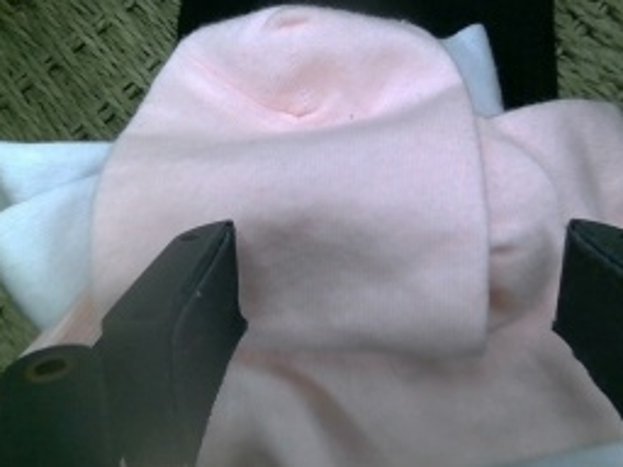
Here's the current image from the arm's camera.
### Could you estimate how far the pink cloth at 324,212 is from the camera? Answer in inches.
4.3

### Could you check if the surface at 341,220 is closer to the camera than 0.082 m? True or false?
False.

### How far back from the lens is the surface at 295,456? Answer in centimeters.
12.1

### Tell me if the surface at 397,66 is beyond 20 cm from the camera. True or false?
False.

